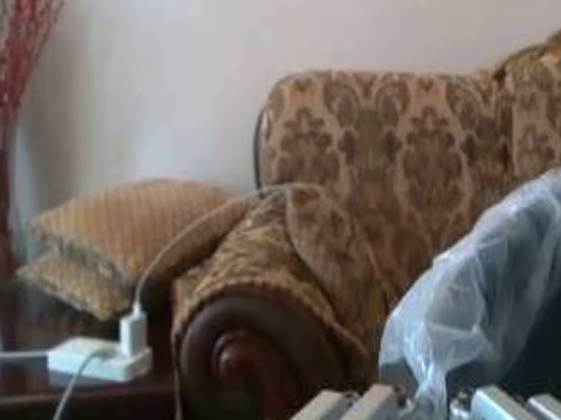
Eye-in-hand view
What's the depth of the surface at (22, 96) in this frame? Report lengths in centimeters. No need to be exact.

195 cm

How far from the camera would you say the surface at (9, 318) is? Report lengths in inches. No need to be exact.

65 in

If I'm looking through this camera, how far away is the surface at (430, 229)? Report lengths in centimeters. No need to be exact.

169 cm

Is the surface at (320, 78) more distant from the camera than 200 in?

Nope

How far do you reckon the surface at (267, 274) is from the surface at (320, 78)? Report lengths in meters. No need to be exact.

0.69 m

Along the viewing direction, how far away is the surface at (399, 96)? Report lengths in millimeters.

1727 mm

